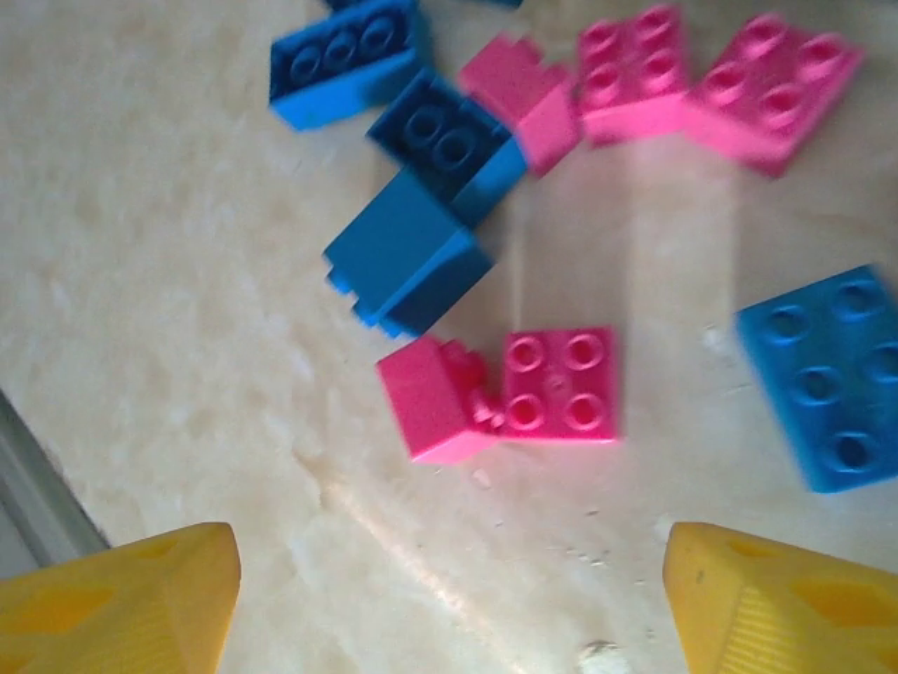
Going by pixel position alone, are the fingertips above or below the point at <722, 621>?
above
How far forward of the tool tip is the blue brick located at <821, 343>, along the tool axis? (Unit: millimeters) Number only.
49
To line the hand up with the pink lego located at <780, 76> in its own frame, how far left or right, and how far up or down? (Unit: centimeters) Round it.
right: 9 and up: 7
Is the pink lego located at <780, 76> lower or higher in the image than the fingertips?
higher
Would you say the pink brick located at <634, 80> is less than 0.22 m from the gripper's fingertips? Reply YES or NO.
YES
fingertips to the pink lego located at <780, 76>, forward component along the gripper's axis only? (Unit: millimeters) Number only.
96
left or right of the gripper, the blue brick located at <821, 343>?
right
